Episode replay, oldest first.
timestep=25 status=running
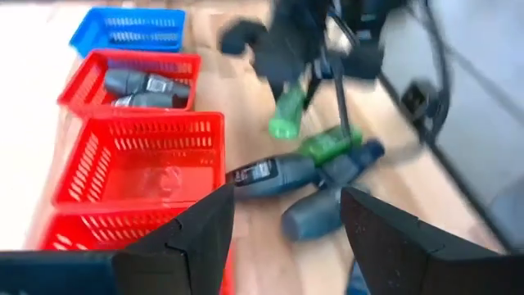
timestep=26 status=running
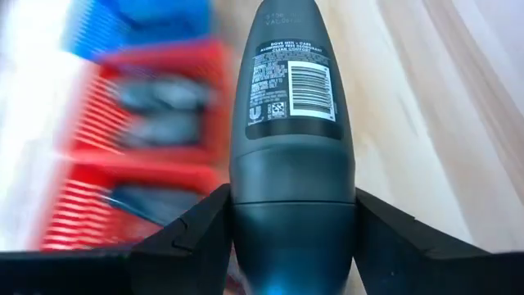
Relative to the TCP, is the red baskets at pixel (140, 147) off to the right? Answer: nope
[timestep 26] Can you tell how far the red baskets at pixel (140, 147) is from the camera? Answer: about 26.9 centimetres
